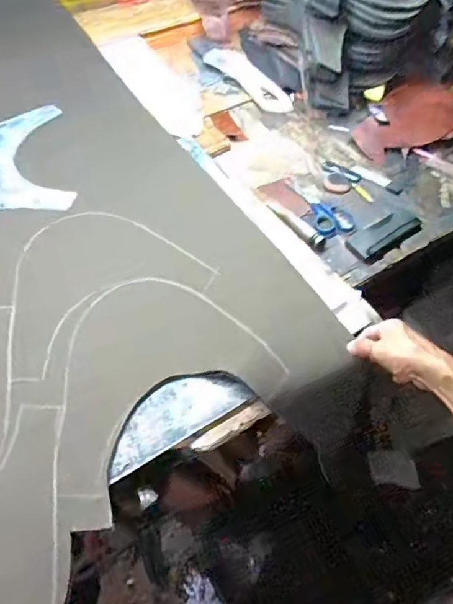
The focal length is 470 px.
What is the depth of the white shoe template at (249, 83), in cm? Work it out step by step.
Endpoints: (212, 49), (289, 112)
Physical size ≈ 24.1 cm
Size in pixels = √((289 − 212)² + (112 − 49)²) = 99 px
Distance = focal length × physical size ÷ size in pixels = 470 × 24.1 ÷ 99 = 114.4 cm
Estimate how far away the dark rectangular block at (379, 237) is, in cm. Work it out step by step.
Endpoints: (353, 255), (412, 214)
Physical size ≈ 12.8 cm
Size in pixels = √((412 − 353)² + (255 − 214)²) = 72 px
Distance = focal length × physical size ÷ size in pixels = 470 × 12.8 ÷ 72 = 83.6 cm
